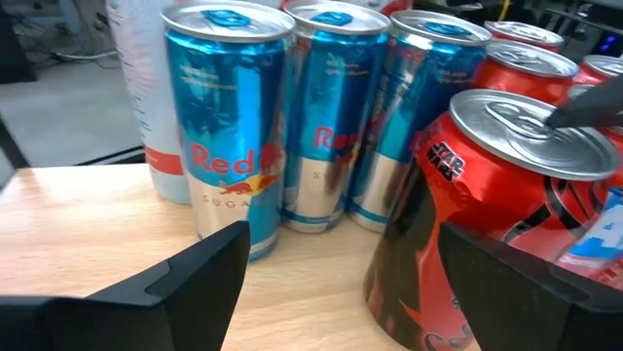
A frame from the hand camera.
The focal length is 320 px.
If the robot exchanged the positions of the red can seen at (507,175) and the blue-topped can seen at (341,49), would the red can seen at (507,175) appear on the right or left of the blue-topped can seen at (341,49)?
left
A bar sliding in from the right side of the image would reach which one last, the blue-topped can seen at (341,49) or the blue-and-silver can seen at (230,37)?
the blue-and-silver can
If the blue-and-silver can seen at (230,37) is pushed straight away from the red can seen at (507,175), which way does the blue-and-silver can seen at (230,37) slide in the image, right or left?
left
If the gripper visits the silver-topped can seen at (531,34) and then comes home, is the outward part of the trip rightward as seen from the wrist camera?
yes
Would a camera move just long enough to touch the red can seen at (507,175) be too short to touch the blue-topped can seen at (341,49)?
yes
